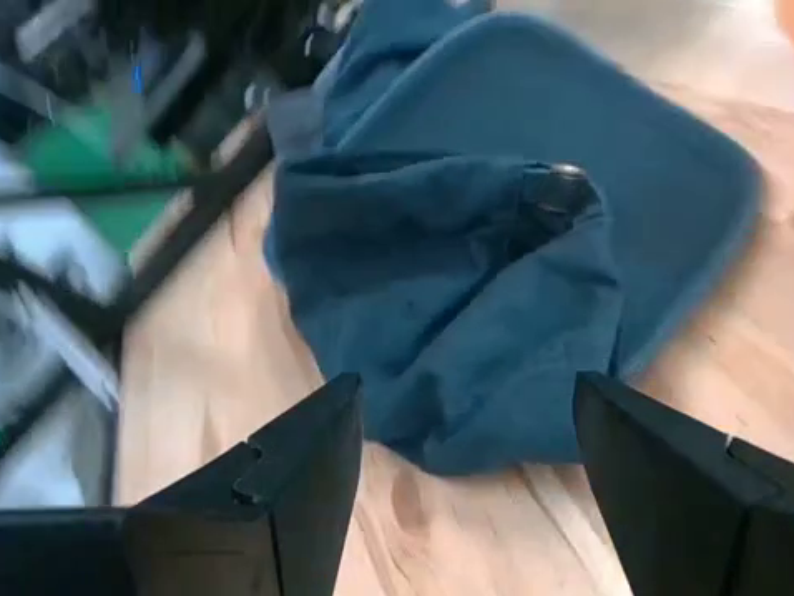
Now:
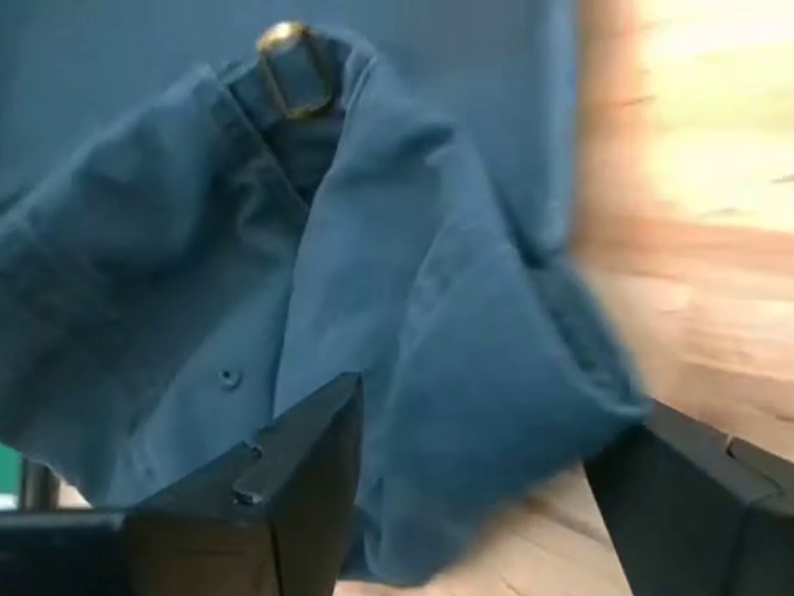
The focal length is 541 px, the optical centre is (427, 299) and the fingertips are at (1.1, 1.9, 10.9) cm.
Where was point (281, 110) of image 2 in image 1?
[538, 200]
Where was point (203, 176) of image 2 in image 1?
[477, 206]
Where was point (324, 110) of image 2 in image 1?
[560, 214]
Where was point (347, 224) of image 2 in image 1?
[532, 287]
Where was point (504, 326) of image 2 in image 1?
[574, 401]
